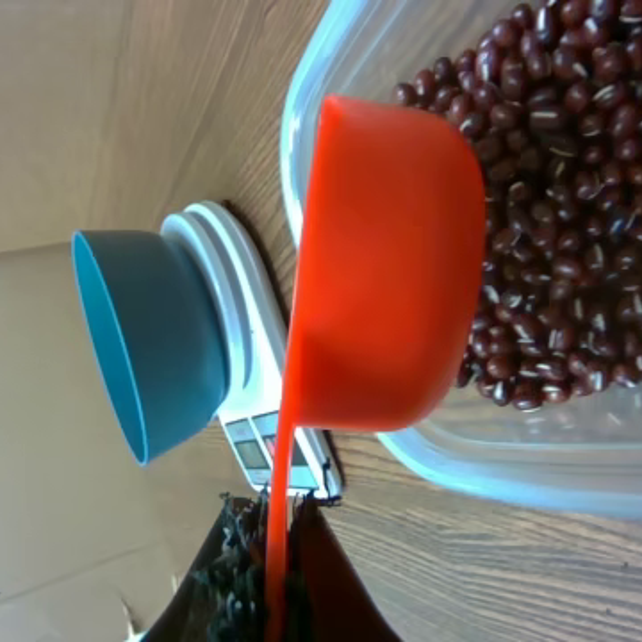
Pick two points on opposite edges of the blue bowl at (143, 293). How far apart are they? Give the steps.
Actual span ≈ 13.8 cm
Edges: (121, 230), (189, 435)
Span in pixels = √((189 − 121)² + (435 − 230)²) = 216 px
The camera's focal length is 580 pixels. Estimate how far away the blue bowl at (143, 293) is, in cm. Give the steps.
Distance from the camera = focal length × actual span ÷ span in pixels = 580 × 13.8 ÷ 216 = 37.1 cm
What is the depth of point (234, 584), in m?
0.066
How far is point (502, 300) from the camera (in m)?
0.147
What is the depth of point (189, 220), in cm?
38.9
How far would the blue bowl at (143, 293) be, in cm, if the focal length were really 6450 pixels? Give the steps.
Distance from the camera = focal length × actual span ÷ span in pixels = 6450 × 13.8 ÷ 216 = 412.1 cm
